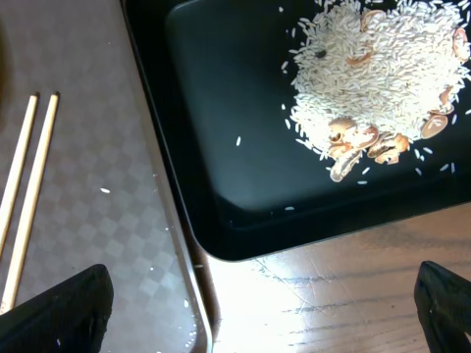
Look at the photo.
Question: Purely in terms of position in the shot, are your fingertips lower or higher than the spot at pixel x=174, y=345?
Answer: Higher.

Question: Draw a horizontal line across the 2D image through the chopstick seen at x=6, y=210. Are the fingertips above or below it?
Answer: Below.

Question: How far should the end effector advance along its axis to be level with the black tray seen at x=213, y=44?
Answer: Around 17.0 centimetres.

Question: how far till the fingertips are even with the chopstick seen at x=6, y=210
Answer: Around 14.1 centimetres.

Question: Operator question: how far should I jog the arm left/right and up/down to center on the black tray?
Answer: 3.2 centimetres to the left, then 6.2 centimetres up.

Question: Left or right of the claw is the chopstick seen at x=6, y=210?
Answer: Left.

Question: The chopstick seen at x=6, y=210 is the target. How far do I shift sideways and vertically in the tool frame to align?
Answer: 19.8 centimetres to the left, then 5.7 centimetres down.

